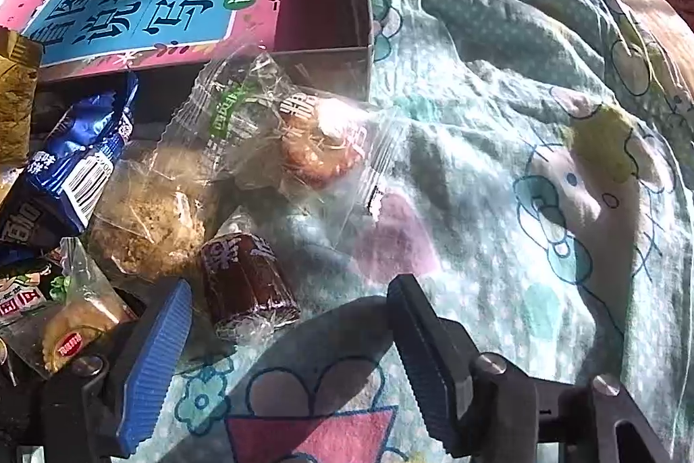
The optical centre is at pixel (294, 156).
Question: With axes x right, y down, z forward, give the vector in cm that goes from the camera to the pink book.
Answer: (-8.4, -11.2, 23.9)

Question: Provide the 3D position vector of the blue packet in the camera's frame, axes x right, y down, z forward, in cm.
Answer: (-6.7, -0.2, 11.5)

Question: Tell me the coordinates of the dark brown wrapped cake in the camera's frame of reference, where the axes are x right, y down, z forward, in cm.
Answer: (-1.4, 3.1, 12.1)

